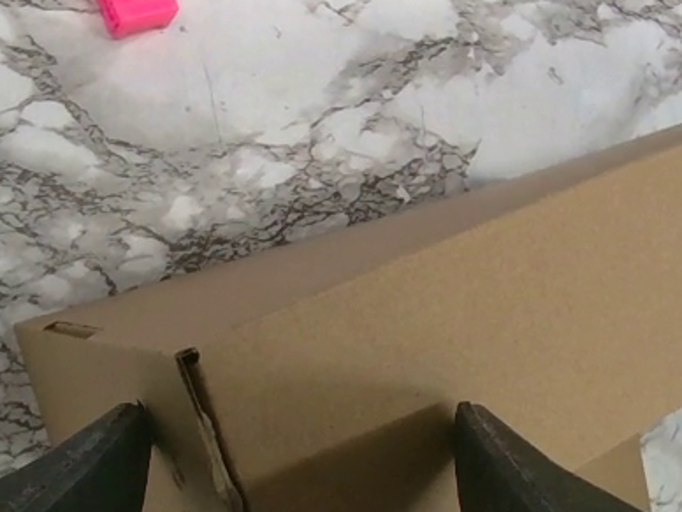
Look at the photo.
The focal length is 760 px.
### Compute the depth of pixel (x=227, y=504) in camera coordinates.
0.122 m

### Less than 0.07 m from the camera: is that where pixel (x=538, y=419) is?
Nope

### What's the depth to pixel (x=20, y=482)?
0.100 m

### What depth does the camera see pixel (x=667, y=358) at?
0.174 m

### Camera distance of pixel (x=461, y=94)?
0.393 m

